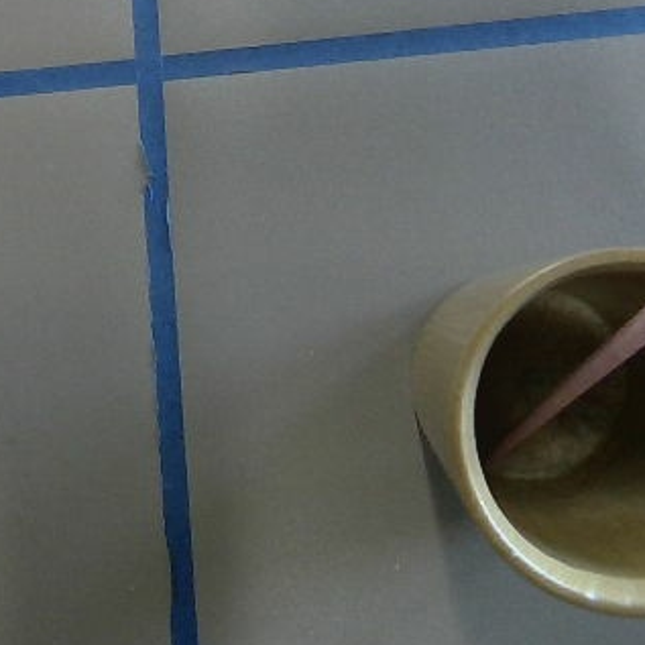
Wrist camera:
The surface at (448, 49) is 0 centimeters above the table.
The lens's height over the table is 36 centimeters.
